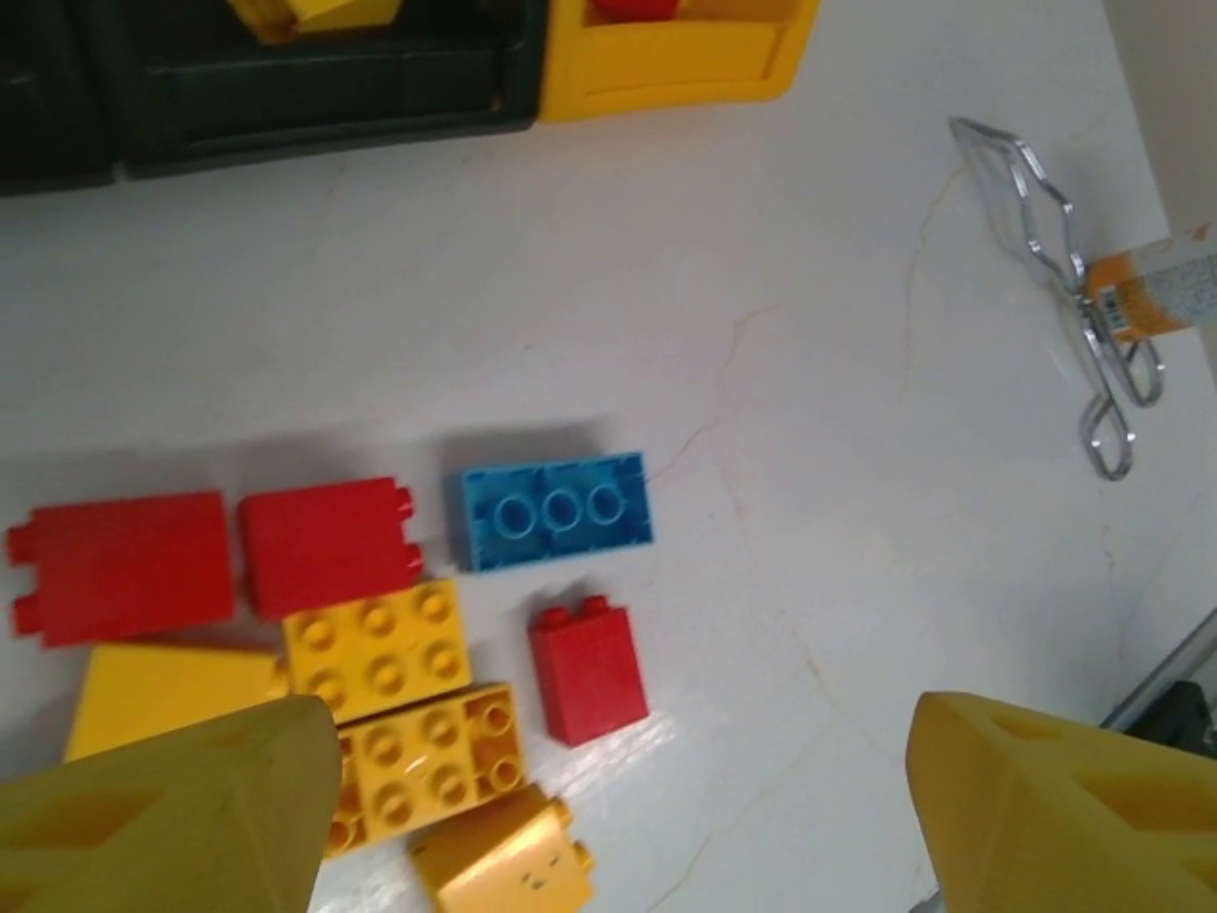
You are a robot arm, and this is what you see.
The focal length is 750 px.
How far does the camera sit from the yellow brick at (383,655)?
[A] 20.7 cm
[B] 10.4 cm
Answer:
A
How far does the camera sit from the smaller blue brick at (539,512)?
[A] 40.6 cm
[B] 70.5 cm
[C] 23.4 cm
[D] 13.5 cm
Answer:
C
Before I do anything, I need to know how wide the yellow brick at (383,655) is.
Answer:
3.1 cm
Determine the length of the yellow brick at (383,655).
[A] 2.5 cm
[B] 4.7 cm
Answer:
B
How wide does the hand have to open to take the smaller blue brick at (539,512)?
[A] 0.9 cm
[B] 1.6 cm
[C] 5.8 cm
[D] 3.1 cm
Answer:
D
